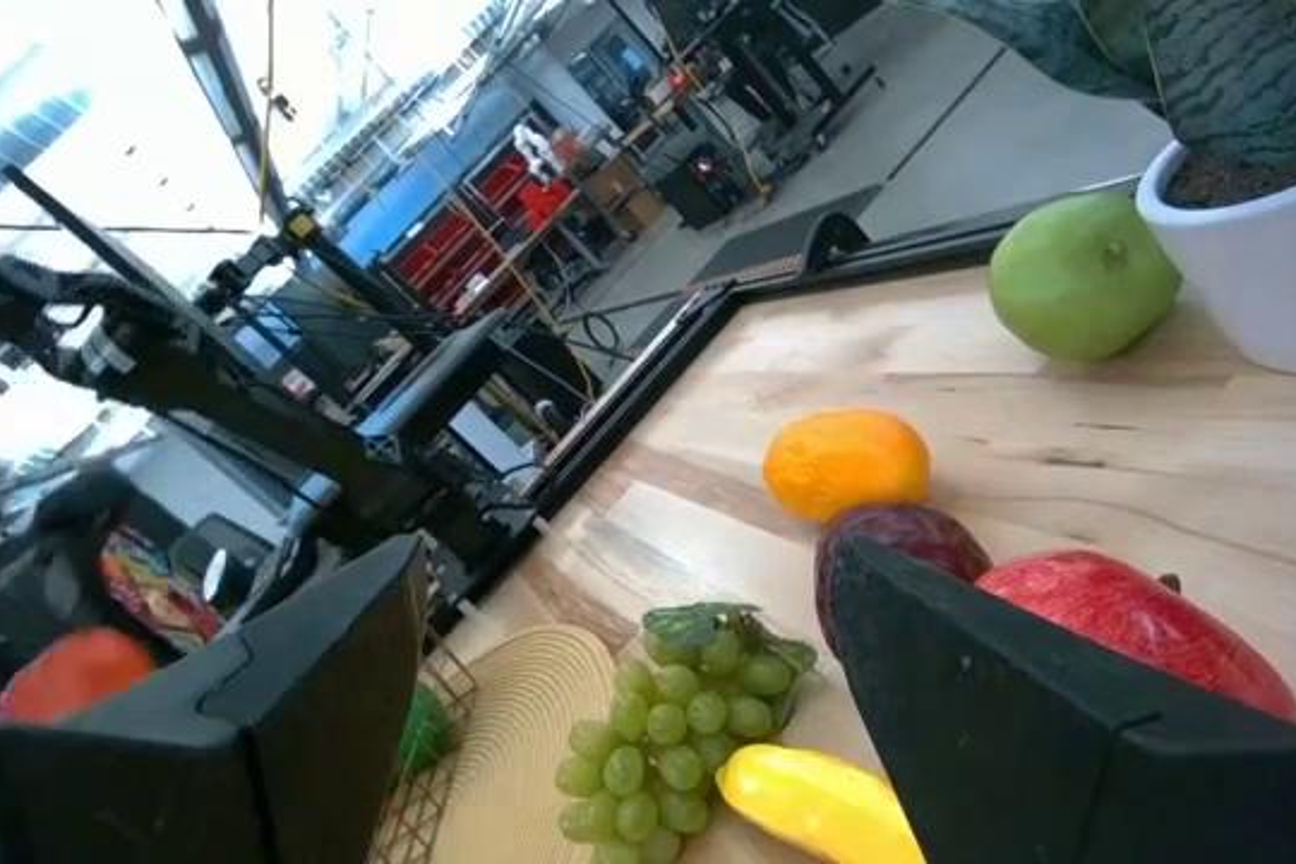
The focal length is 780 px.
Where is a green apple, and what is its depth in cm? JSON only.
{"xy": [1083, 272], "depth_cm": 32.8}
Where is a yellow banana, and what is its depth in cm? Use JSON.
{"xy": [826, 805], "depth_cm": 25.3}
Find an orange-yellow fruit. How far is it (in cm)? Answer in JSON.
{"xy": [848, 459], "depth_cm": 37.0}
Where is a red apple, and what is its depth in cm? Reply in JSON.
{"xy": [1076, 589], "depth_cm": 19.6}
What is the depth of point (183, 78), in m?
3.616
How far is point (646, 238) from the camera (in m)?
5.289
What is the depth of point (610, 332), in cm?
521.3
